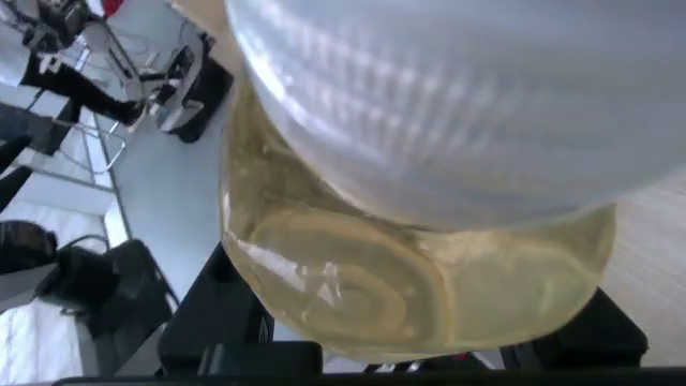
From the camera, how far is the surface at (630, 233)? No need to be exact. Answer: It's about 28 centimeters away.
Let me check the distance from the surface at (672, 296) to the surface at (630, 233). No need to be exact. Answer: Looks like 5 centimeters.
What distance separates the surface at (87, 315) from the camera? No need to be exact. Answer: I'd estimate 71 centimeters.
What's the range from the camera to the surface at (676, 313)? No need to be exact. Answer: Approximately 25 centimeters.
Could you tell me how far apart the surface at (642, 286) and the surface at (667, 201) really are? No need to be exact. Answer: Around 7 centimeters, point to point.
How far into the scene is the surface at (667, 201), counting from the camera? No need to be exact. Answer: Somewhere near 28 centimeters.
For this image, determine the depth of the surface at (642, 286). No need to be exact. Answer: Approximately 27 centimeters.
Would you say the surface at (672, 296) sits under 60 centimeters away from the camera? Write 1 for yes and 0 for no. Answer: 1
